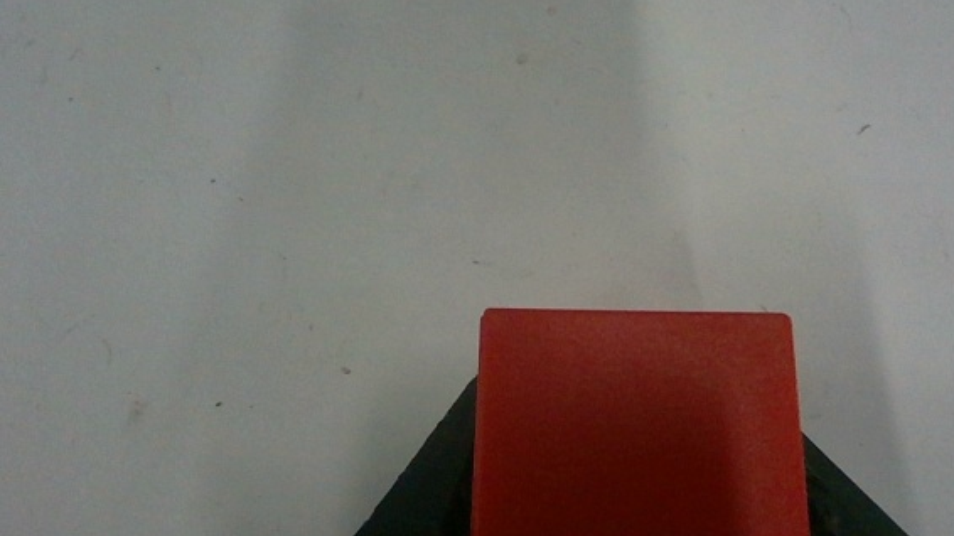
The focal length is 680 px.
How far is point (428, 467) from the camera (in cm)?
7.6
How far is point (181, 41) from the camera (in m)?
0.138
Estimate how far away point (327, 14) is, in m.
0.141
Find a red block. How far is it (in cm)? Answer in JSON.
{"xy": [643, 509], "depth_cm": 7.0}
